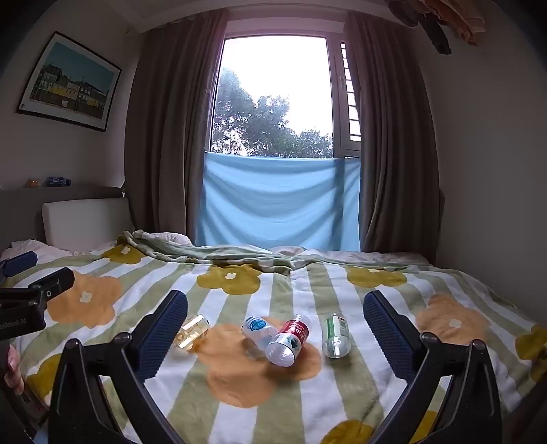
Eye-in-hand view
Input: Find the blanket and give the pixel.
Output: (x=308, y=393)
